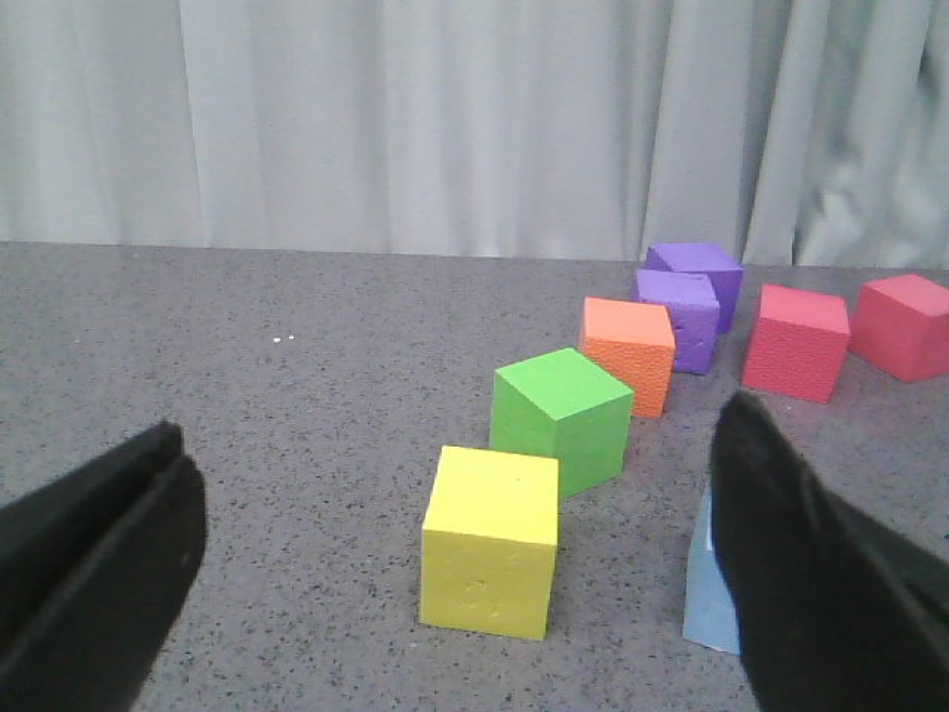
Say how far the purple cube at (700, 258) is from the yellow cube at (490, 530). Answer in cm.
37.7 cm
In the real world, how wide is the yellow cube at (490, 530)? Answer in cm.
5.8 cm
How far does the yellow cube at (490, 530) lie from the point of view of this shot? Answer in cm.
32.3 cm
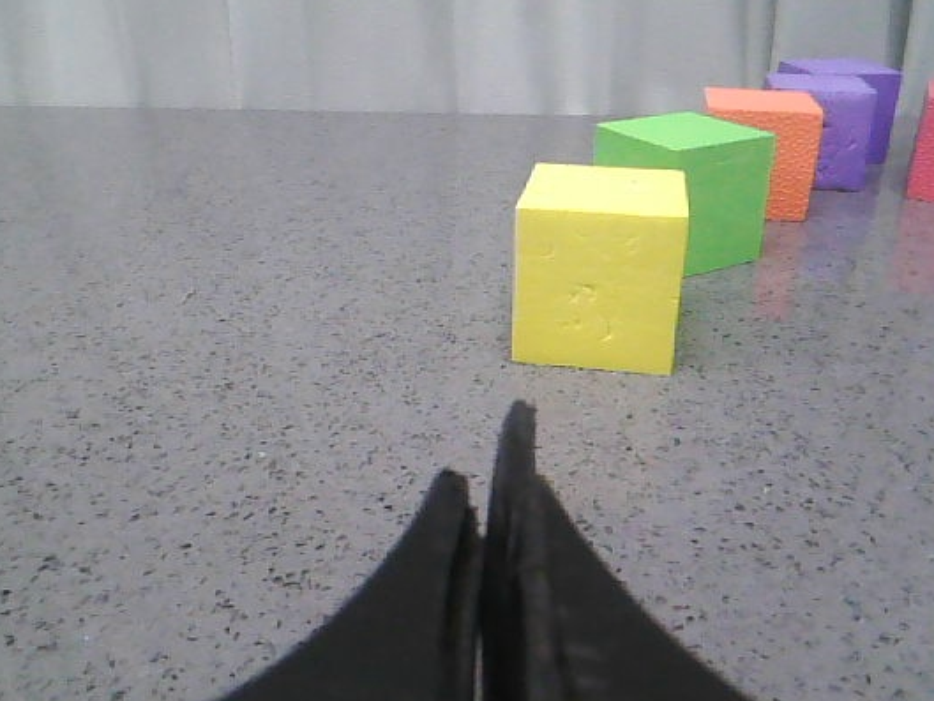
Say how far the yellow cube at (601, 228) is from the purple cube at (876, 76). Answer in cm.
36.7 cm
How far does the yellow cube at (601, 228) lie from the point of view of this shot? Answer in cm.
30.1 cm
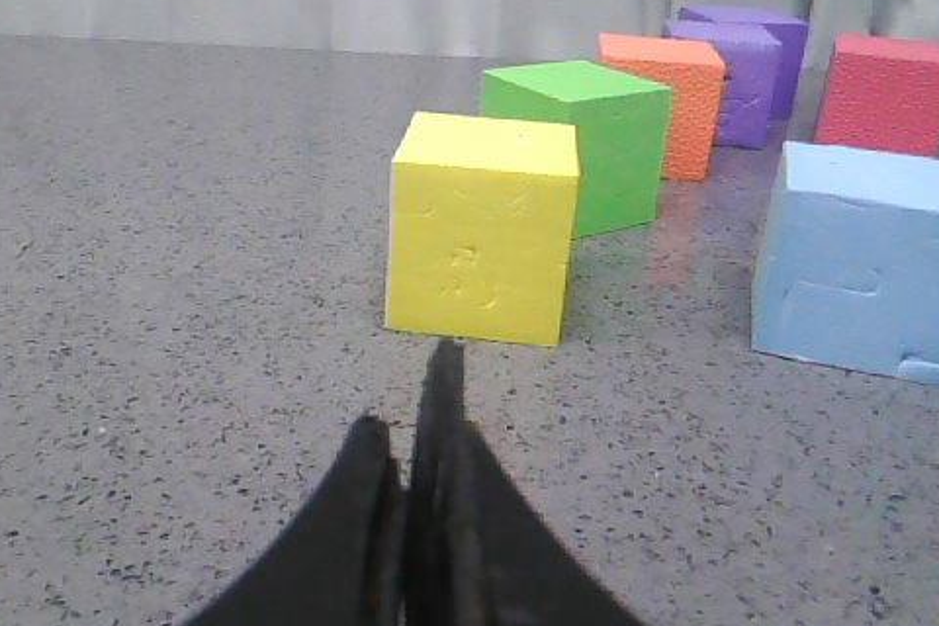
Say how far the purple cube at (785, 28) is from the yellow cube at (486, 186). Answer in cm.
36.9 cm
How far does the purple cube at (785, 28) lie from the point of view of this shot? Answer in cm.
59.0 cm
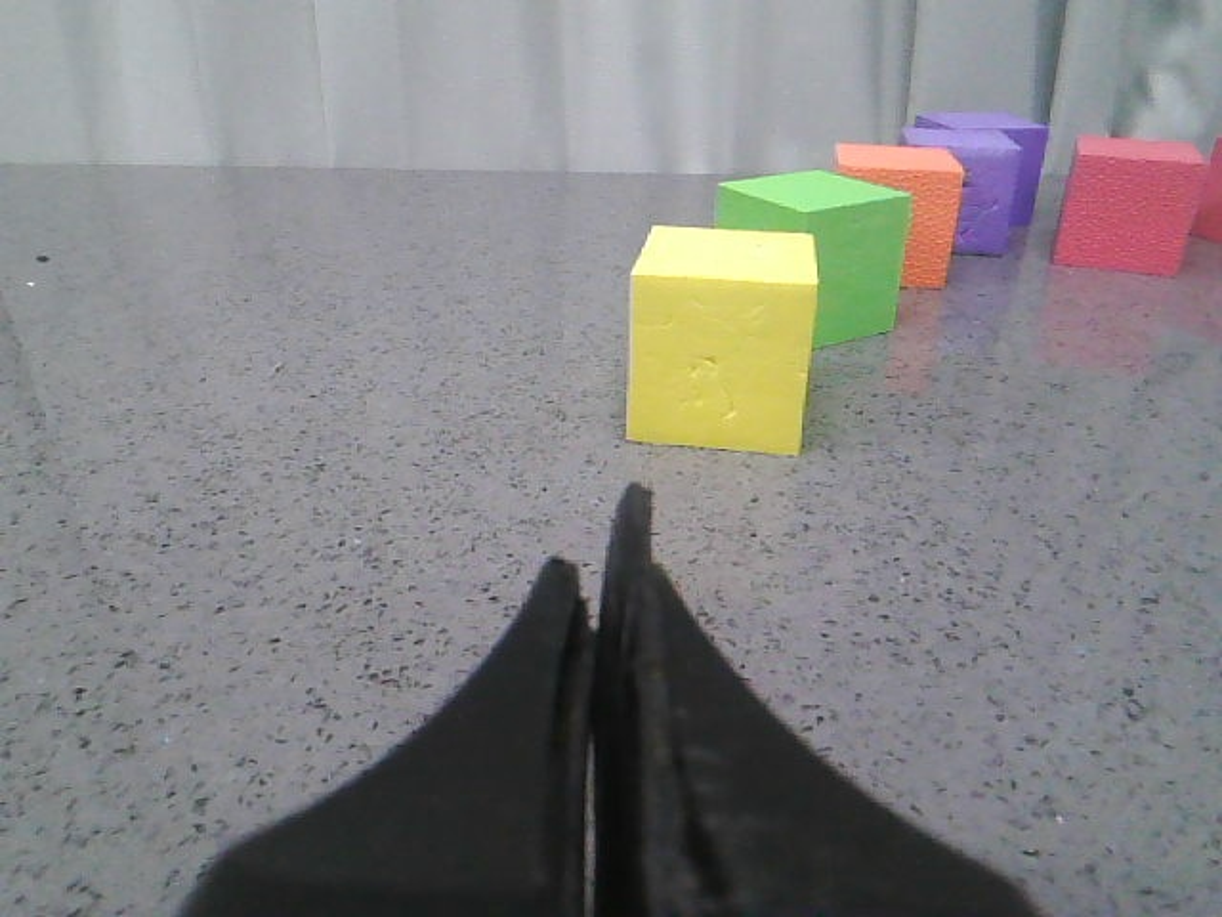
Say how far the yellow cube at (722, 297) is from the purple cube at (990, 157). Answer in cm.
29.0 cm
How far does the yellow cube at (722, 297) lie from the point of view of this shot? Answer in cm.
30.0 cm
